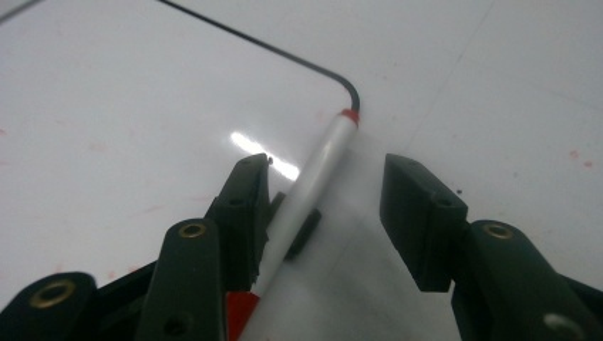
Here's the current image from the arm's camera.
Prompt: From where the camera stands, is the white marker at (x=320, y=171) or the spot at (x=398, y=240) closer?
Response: The spot at (x=398, y=240), by the look of it.

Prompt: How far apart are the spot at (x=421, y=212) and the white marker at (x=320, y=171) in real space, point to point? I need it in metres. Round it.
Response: Somewhere around 0.05 metres.

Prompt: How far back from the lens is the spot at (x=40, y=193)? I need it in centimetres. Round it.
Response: It's 12 centimetres away.

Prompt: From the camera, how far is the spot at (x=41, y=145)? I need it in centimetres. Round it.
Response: 13 centimetres from the camera.

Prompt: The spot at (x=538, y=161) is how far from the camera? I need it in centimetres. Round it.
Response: Estimated at 13 centimetres.

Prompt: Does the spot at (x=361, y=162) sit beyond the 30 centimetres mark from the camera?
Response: nope

